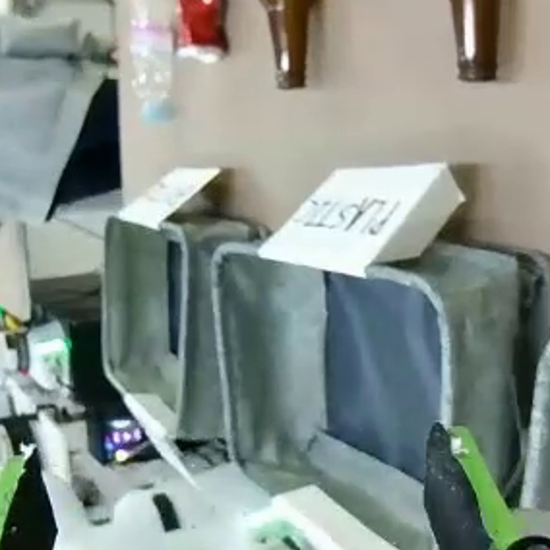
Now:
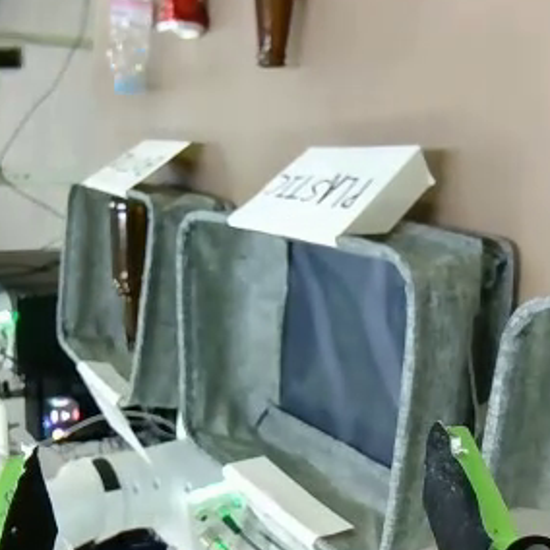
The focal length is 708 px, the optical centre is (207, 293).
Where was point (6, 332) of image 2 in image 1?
[61, 360]
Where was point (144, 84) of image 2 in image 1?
[171, 111]
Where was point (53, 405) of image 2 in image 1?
[114, 427]
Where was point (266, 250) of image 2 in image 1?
[303, 276]
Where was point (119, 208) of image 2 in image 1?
[154, 239]
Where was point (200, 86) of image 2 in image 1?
[225, 110]
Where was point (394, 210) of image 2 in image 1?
[423, 233]
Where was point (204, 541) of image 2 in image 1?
out of view
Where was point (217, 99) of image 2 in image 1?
[244, 123]
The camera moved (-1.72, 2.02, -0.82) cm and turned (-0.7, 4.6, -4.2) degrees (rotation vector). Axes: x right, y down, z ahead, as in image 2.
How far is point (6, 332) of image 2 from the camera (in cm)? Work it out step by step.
In image 1: (61, 360)
Lens distortion: too large to triangulate
Depth by eye ≈ 190.4 cm
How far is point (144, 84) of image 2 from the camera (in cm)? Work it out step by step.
In image 1: (171, 111)
Lens distortion: too large to triangulate
Depth by eye ≈ 88.0 cm
